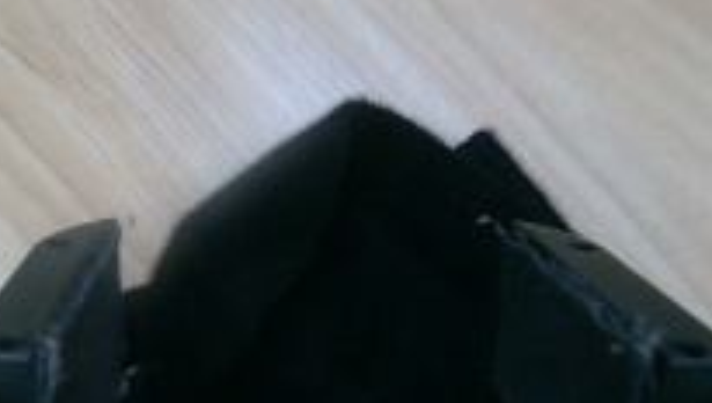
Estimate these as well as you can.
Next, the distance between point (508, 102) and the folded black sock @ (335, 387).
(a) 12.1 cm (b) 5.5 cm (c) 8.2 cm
c
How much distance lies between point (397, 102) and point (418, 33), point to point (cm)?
2.1 cm
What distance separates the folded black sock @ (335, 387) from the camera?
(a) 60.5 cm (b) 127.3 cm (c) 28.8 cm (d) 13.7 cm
d
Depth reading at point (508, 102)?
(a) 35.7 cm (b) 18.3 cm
b
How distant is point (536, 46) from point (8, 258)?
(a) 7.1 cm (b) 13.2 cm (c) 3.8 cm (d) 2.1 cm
b
